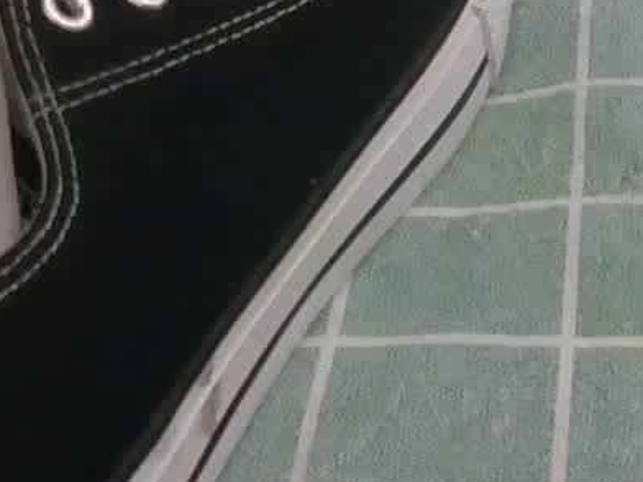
(1) Point to the laced sneakers.
Solution: (x=40, y=195)
